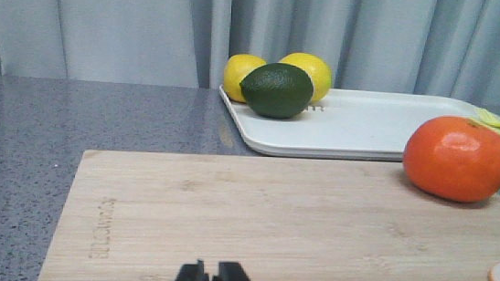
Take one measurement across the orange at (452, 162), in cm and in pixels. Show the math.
Physical size ≈ 6.4 cm
Edge pixels: (452, 116), (452, 199)
Apparent size = 199 − 116 = 83 px
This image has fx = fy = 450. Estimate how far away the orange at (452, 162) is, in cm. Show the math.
Distance = focal length × physical size / apparent size = 450 × 6.4 / 83 = 34.7 cm
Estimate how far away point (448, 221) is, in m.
0.31
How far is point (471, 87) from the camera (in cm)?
73.5
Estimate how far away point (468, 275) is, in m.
0.25
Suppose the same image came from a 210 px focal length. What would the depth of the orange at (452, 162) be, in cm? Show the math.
Distance = focal length × physical size / apparent size = 210 × 6.4 / 83 = 16.2 cm
